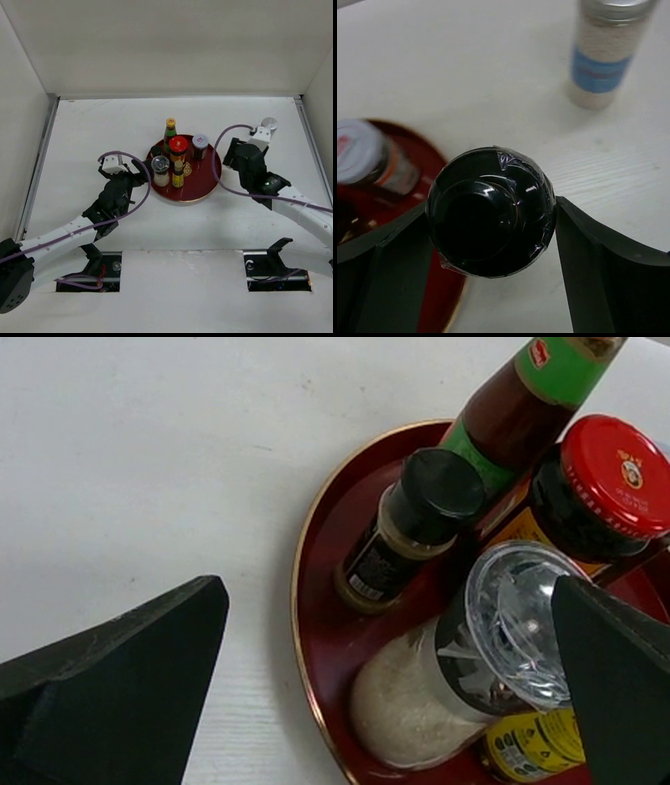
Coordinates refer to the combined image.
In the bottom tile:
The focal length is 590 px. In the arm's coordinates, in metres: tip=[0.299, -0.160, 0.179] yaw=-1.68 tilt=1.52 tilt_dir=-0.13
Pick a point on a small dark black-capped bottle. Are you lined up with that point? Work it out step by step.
Small dark black-capped bottle: at (410, 523)
Going straight down, the gripper lands at: (242, 753)
Offset right in the picture ≈ 0.041 m
Offset up in the picture ≈ 0.080 m
Picture right, in the arm's axes = (cos(yaw), sin(yaw)) = (cos(-1.68), sin(-1.68)) = (-0.109, -0.994)
Picture up, in the arm's axes = (-sin(yaw), cos(yaw)) = (0.994, -0.109)
Move = offset right × picture right + offset up × picture up = 0.041 × (-0.109, -0.994) + 0.080 × (0.994, -0.109) = (0.075, -0.049) m
Goal = tip + move = (0.299, -0.160) + (0.075, -0.049) = (0.374, -0.209) m
Length of the move = √(0.075² + (-0.049)²) = 0.090 m
Lined up (within 0.02 m)? 0.090 ≥ 0.02, so no
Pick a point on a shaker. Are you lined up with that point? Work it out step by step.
Shaker: at (476, 654)
Going straight down, the gripper lands at: (242, 753)
Offset right in the picture ≈ 0.049 m
Offset up in the picture ≈ 0.007 m
Picture right, in the arm's axes = (cos(yaw), sin(yaw)) = (cos(-1.68), sin(-1.68)) = (-0.109, -0.994)
Picture up, in the arm's axes = (-sin(yaw), cos(yaw)) = (0.994, -0.109)
Move = offset right × picture right + offset up × picture up = 0.049 × (-0.109, -0.994) + 0.007 × (0.994, -0.109) = (0.002, -0.049) m
Goal = tip + move = (0.299, -0.160) + (0.002, -0.049) = (0.301, -0.209) m
Length of the move = √(0.002² + (-0.049)²) = 0.049 m
Lined up (within 0.02 m)? 0.049 ≥ 0.02, so no
